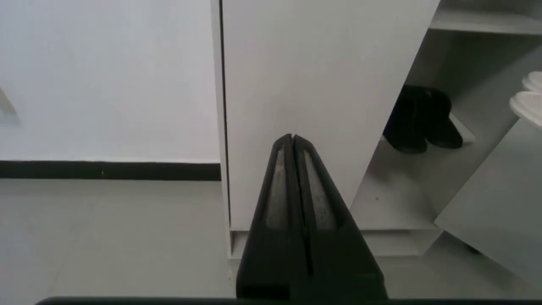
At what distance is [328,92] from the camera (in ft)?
1.17

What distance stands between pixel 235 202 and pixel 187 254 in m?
0.27

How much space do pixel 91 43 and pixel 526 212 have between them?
2.859 ft

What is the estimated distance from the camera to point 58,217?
2.298ft

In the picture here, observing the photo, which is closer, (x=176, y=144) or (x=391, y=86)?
(x=391, y=86)

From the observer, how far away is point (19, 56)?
56.7cm

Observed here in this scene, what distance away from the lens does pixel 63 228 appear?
0.68 m

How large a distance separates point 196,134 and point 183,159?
9.5 cm

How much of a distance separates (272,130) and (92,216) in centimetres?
59.0

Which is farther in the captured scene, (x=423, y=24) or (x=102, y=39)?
(x=102, y=39)

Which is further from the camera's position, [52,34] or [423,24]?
[52,34]

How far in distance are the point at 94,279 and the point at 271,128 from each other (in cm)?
54.1

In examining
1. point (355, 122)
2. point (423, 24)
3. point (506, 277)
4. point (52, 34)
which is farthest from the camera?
point (506, 277)

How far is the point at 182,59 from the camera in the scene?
58.4 cm

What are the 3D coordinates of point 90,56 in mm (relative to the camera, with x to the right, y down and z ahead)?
(-372, -204, 572)

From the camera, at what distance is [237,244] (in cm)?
64.8

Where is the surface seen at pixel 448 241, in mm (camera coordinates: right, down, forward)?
(483, 233, 747)

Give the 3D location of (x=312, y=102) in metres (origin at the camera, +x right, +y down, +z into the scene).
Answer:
(0.056, -0.069, 0.363)

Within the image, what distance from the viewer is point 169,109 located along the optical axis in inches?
25.97

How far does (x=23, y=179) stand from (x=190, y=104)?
0.54m

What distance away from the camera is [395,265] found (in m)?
0.68

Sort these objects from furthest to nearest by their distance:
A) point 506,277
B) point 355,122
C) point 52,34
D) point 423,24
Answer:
point 506,277 > point 52,34 > point 355,122 > point 423,24

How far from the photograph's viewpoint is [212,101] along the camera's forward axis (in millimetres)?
653
